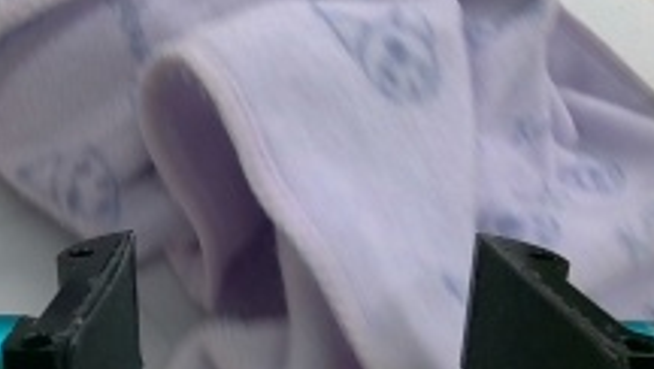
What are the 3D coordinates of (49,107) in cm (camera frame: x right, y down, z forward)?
(-5.3, -1.5, 12.3)

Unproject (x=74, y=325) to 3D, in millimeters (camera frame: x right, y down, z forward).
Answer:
(-28, 15, 68)

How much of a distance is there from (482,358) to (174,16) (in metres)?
0.087

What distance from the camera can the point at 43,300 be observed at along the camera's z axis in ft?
0.490

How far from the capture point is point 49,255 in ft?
0.524

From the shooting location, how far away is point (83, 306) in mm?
72

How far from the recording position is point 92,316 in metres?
0.072

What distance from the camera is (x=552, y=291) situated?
83 mm

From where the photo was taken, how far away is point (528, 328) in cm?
8.5

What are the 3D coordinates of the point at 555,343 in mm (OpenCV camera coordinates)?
(27, 19, 80)

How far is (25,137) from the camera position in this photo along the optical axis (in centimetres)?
12.4

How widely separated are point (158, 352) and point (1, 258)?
0.048 meters

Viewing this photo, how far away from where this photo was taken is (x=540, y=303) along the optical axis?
0.275 ft

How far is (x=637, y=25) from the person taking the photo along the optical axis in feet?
1.338
